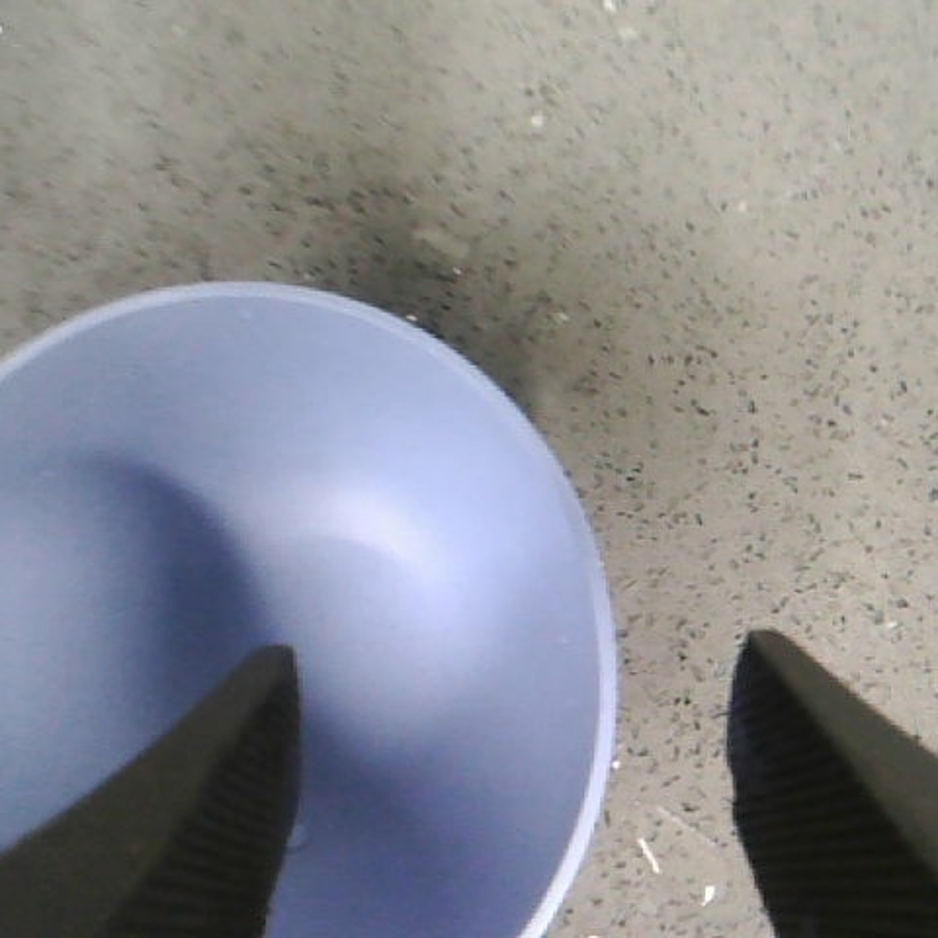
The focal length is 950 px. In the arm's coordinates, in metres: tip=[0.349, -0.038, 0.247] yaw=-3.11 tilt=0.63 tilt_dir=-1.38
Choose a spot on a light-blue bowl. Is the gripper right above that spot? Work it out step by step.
Light-blue bowl: pixel (245, 608)
Spot straight below the gripper: (568, 707)
Gap right in the image ≈ -0.084 m
Gap up in the image ≈ 0.027 m
Image right, in the arm's axes = (cos(yaw), sin(yaw)) = (cos(-3.11), sin(-3.11)) = (-1.000, -0.032)
Image up, in the arm's axes = (-sin(yaw), cos(yaw)) = (0.032, -1.000)
Move = gap right × image right + gap up × image up = -0.084 × (-1.000, -0.032) + 0.027 × (0.032, -1.000) = (0.085, -0.024) m
Target = tip + move = (0.349, -0.038) + (0.085, -0.024) = (0.434, -0.062) m
Length of the move = √(0.085² + (-0.024)²) = 0.088 m
Lined up (within 0.02 m)? 0.088 ≥ 0.02, so no
